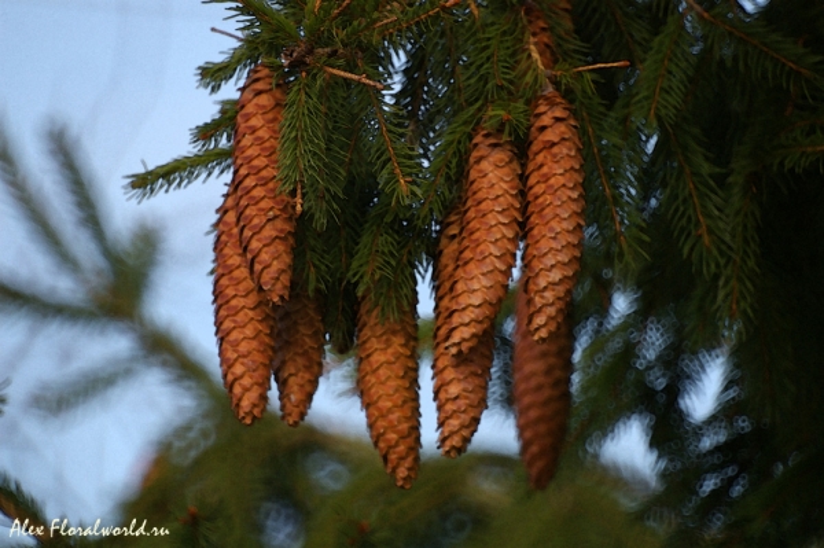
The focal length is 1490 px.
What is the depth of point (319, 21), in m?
0.75
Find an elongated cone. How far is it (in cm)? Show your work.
Pixel: (460, 367)
Opposite edges: (449, 213), (460, 452)
Size in the image = √((460 − 449)² + (452 − 213)²) = 239 px
Actual size ≈ 12.5 cm
Depth = focal length × actual size ÷ size in the image = 1490 × 12.5 ÷ 239 = 77.9 cm
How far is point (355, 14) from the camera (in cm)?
78.8
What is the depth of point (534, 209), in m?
0.77
